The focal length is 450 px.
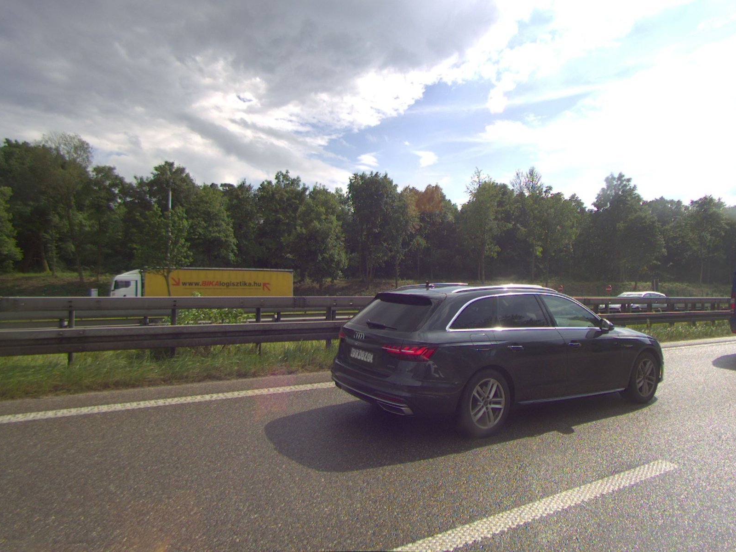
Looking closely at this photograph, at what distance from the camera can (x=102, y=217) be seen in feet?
181

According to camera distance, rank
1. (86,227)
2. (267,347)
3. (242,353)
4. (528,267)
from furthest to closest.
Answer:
(528,267) → (86,227) → (267,347) → (242,353)

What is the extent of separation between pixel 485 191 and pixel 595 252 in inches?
1172

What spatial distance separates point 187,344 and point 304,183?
55919 mm

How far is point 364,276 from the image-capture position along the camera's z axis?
67507 mm

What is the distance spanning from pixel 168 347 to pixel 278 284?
39.0 metres

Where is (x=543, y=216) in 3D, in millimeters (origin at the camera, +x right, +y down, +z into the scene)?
(24058, -7890, 62249)

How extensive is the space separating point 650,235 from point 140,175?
236 feet

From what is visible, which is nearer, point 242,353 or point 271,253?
point 242,353

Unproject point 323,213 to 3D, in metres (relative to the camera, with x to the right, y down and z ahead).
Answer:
(-5.33, -7.24, 54.59)

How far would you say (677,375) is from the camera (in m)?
7.17

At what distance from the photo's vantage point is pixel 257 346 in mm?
7924

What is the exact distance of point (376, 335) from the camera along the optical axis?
4.16m

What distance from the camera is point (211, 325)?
270 inches

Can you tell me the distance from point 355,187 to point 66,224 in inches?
1379

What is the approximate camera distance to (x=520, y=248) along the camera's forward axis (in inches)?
3088

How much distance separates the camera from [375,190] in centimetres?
6137

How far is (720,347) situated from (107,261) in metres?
73.6

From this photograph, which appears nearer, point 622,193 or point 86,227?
point 86,227

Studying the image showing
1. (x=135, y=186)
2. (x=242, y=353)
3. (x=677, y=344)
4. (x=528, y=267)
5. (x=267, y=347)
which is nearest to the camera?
(x=242, y=353)

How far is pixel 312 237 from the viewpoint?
169 ft

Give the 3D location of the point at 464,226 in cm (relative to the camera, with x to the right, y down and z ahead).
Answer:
(1373, -674, 6442)
